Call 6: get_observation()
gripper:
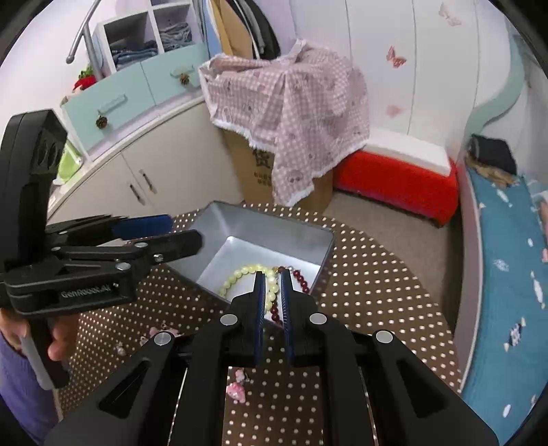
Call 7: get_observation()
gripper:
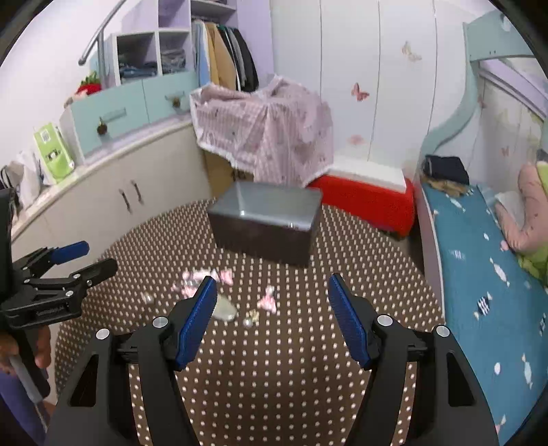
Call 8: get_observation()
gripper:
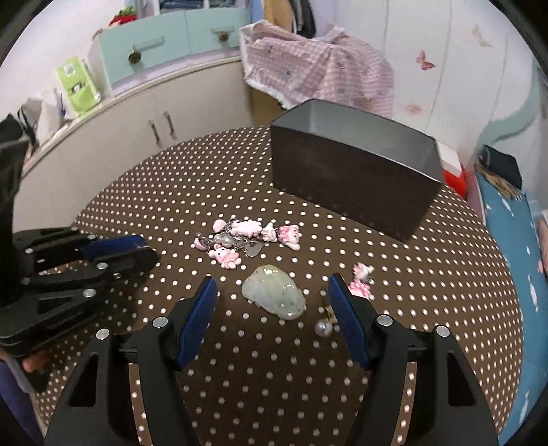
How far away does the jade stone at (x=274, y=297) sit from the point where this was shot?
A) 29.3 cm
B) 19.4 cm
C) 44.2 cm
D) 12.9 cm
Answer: D
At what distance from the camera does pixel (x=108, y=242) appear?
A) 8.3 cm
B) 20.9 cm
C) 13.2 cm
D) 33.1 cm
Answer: C
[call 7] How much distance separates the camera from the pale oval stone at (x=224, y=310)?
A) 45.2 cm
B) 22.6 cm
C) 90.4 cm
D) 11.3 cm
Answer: B
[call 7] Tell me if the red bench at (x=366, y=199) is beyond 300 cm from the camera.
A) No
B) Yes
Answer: A
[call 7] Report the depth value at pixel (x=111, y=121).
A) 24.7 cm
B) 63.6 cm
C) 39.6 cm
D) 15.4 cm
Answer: B
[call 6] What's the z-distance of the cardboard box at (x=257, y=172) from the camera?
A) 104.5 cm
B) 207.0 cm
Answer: A
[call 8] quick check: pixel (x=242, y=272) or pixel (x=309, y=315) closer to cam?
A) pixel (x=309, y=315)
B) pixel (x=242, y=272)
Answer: A
